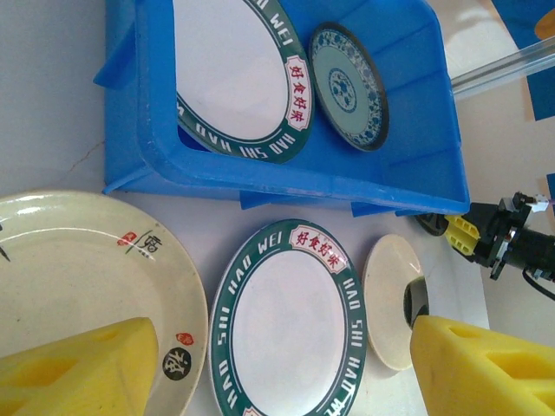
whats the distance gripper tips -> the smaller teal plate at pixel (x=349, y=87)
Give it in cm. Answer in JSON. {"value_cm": 36.7}
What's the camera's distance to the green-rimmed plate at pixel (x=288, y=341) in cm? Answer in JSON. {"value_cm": 27.7}
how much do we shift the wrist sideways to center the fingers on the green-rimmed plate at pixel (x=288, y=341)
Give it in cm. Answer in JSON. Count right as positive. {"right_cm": 0.6}
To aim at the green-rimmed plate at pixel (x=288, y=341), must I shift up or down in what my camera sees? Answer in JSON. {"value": "down"}
